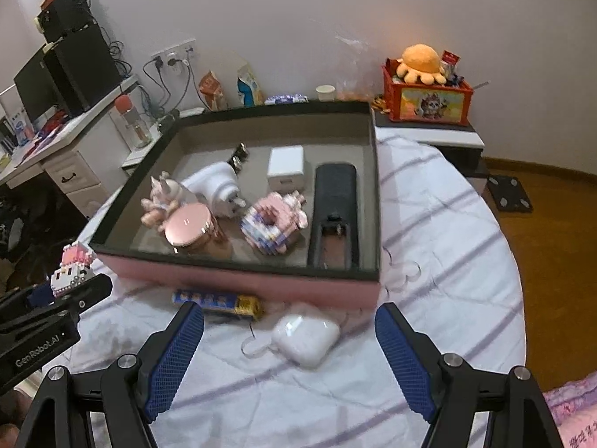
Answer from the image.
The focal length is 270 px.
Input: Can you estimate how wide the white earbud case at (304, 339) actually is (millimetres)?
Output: ~43 millimetres
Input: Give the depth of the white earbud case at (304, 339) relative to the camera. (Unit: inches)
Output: ~7.2 inches
